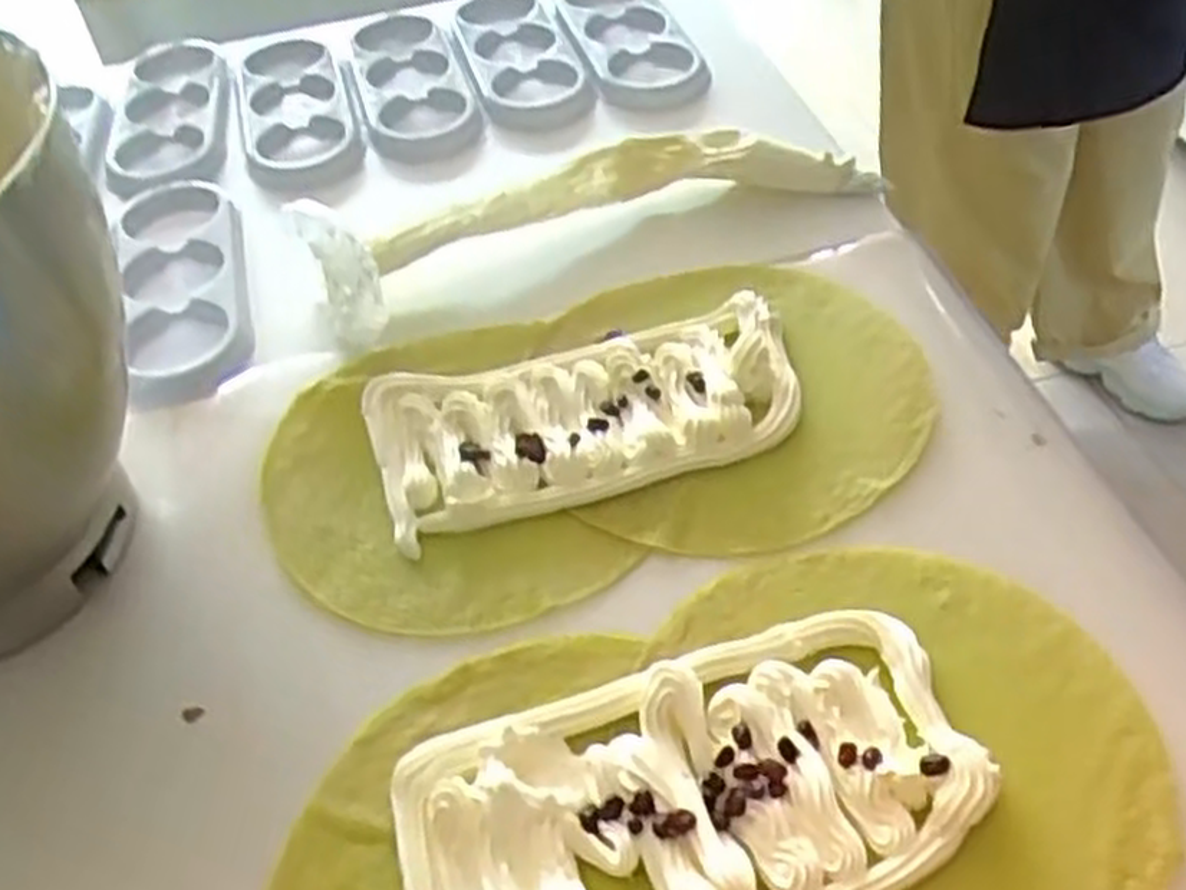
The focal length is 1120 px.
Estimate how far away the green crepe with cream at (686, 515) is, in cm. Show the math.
Endpoints: (266, 528), (925, 358)
True span ≈ 34.0 cm
Span in the image = sqrt((925 - 266)^2 + (528 - 358)^2) = 681 px
Depth = focal length * true span / span in the image = 1120 * 34.0 / 681 = 55.9 cm
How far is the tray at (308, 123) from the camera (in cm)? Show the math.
Endpoints: (299, 38), (299, 191)
True span ≈ 10.9 cm
Span in the image = 191 - 38 = 153 px
Depth = focal length * true span / span in the image = 1120 * 10.9 / 153 = 79.8 cm
